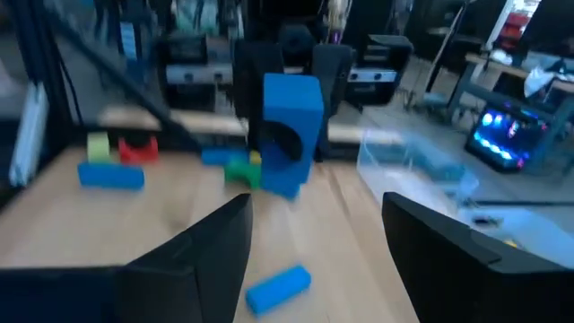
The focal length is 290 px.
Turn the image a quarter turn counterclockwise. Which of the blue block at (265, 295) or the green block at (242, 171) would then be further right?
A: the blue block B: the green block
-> A
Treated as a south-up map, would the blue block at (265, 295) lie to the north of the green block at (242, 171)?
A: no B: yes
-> B
